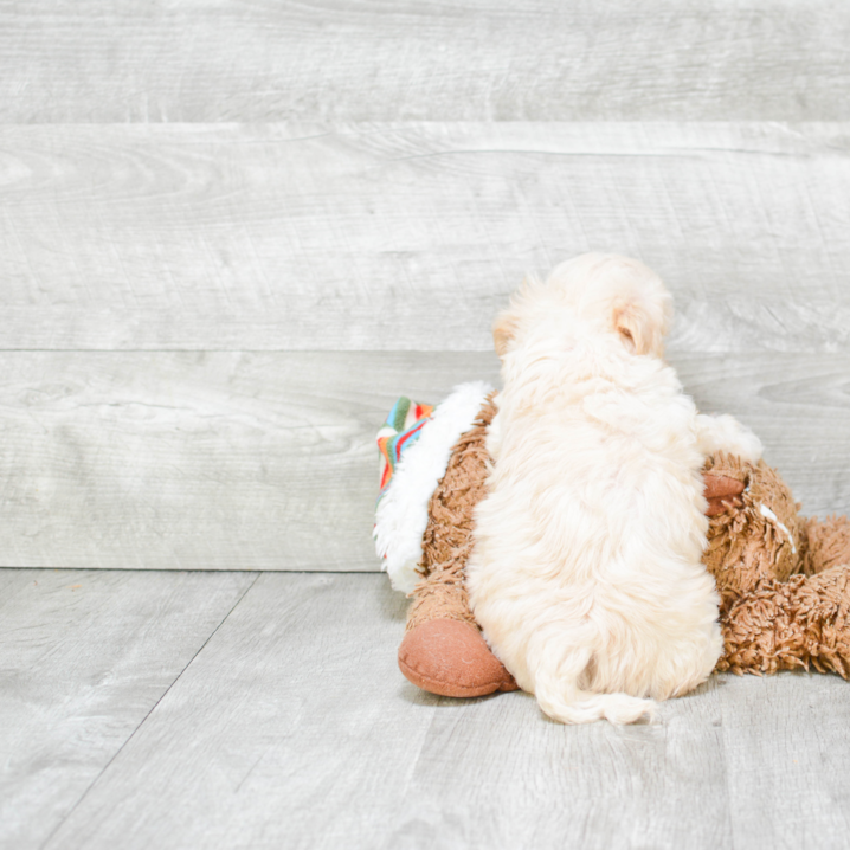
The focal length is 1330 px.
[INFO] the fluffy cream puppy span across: 5.8 inches
